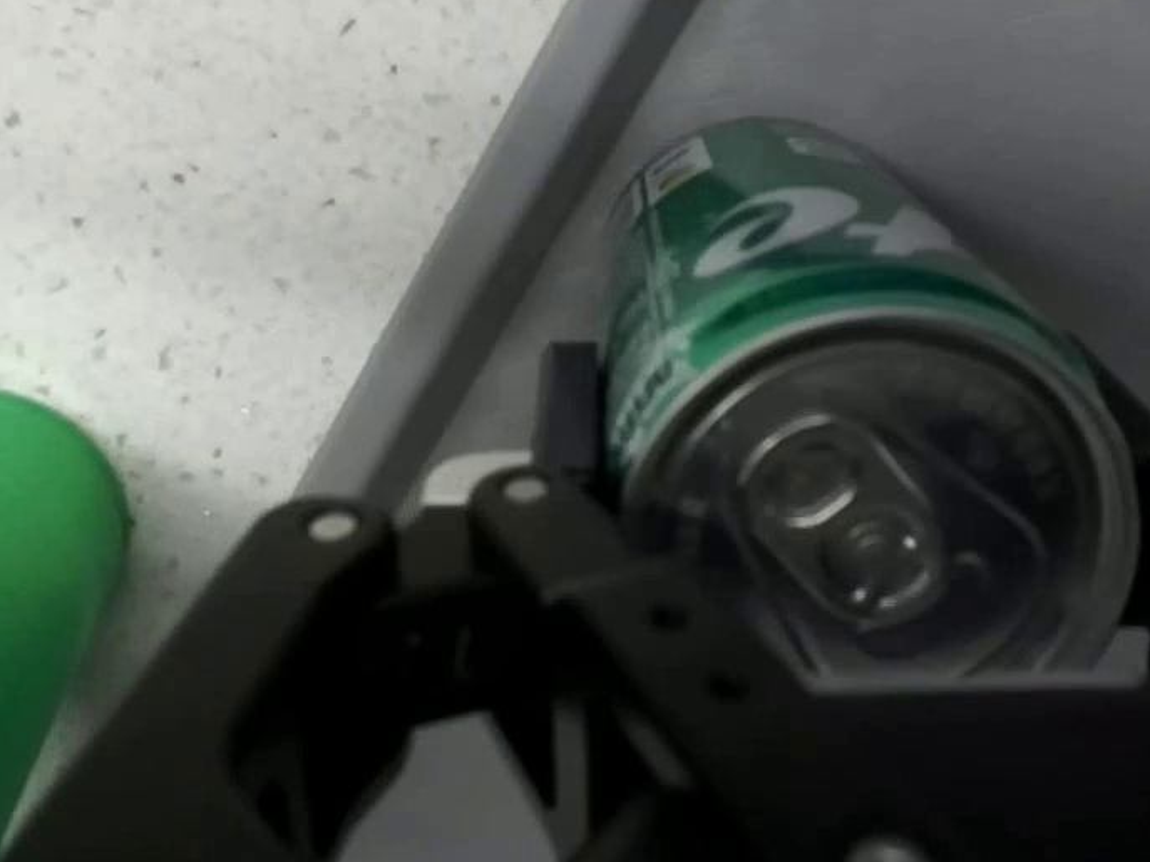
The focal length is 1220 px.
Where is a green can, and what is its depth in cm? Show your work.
Pixel: (869, 451)
Edges: (725, 569), (996, 277)
Size in pixels = √((996 - 725)² + (569 - 277)²) = 398 px
Real size ≈ 4.6 cm
Distance from the camera = focal length × real size / size in pixels = 1220 × 4.6 / 398 = 14.1 cm
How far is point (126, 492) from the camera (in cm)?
24.9
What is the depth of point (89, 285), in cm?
23.5
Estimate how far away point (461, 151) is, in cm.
22.6
